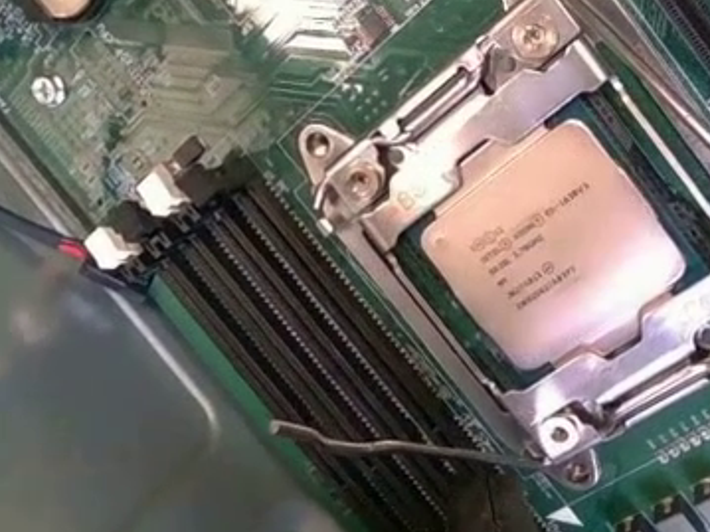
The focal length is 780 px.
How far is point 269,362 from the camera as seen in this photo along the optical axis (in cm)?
19.5

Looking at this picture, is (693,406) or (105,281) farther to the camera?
(105,281)

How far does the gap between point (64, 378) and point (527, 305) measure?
0.332ft

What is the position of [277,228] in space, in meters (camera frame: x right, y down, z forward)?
(-0.017, -0.008, 0.181)

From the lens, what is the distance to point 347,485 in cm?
19.6

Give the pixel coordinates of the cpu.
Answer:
(548, 267)

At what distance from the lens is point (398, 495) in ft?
0.629

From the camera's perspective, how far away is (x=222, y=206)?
18.1 centimetres

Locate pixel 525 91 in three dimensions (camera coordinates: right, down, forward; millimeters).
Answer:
(33, -33, 148)

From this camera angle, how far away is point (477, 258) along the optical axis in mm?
161

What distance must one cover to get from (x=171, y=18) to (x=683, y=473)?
0.153 metres

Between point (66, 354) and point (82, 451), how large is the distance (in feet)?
0.077

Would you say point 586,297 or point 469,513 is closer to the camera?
point 469,513

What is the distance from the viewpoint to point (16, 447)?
156mm

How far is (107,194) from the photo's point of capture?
7.89 inches

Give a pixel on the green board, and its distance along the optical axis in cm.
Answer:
[115,78], 18.9 cm

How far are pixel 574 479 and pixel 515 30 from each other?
0.101m

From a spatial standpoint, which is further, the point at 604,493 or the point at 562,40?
the point at 604,493

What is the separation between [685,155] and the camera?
5.75 inches
